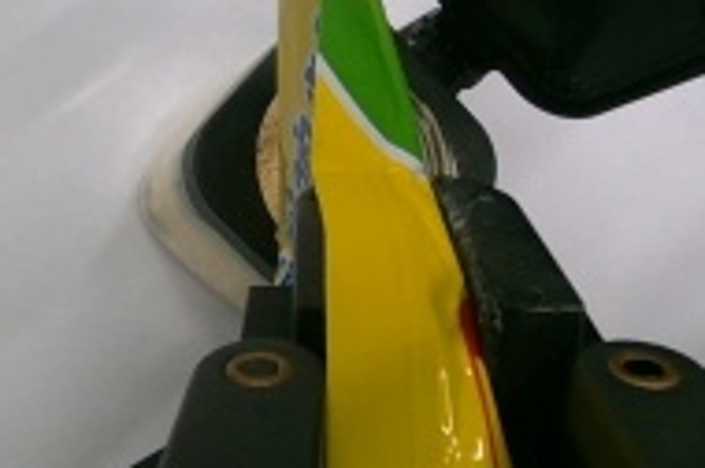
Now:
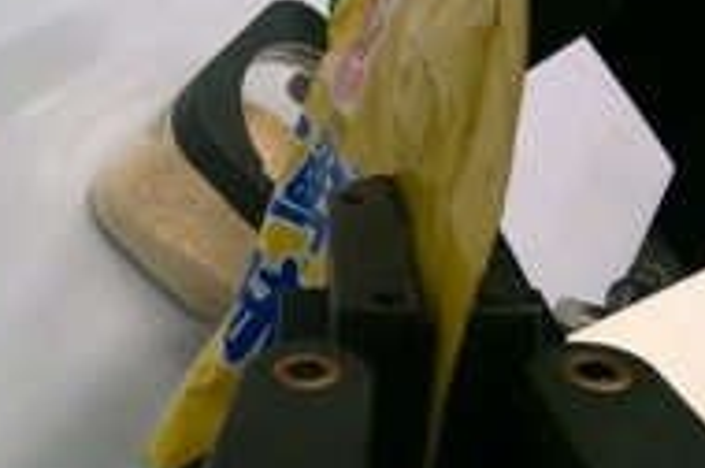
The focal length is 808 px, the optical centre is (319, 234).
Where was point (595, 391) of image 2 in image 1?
on the gripper
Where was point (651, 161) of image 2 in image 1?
out of view
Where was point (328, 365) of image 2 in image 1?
on the gripper
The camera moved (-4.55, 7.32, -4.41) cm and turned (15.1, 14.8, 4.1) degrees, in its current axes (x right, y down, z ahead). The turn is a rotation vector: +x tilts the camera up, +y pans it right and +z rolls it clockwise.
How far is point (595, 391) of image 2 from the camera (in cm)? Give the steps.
Same point in image 1: it moves with the camera, so can't triangulate
Depth by eye ≈ 7.3 cm
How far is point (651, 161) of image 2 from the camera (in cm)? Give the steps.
Same point in image 1: out of view, so can't triangulate
Depth by eye ≈ 53.6 cm
